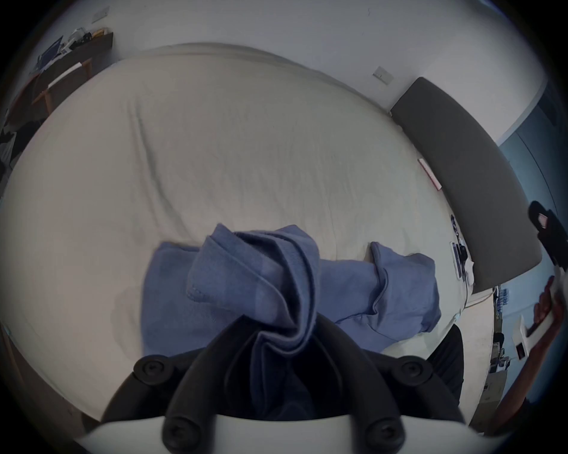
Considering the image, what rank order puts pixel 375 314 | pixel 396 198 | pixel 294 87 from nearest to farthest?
1. pixel 375 314
2. pixel 396 198
3. pixel 294 87

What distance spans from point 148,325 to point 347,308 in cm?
22.1

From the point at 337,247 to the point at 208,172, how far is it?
0.20 m

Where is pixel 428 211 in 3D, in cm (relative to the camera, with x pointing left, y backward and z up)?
(-49.8, -44.4, 5.3)

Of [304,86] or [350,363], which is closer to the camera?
[350,363]

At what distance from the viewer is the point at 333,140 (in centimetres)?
36.0

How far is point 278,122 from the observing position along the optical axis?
0.31 meters

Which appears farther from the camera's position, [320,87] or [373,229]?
[320,87]

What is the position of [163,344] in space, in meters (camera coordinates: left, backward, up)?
(0.107, -0.102, -0.105)

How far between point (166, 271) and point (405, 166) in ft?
2.46

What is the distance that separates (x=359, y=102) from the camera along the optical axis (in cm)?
73.6

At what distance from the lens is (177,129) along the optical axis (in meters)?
0.21

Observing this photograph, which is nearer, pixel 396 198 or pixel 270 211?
pixel 270 211

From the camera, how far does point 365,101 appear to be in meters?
0.84

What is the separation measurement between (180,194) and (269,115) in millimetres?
260

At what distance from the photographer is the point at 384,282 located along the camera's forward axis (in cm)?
20.3

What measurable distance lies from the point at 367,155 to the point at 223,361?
0.50 meters

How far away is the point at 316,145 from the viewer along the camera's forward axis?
1.049ft

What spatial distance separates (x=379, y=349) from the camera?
18.2 cm

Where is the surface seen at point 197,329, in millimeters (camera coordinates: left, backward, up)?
(78, -121, -93)

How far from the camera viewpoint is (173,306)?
0.12 m

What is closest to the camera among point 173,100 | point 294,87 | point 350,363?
point 350,363

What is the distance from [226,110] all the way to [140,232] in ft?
0.92
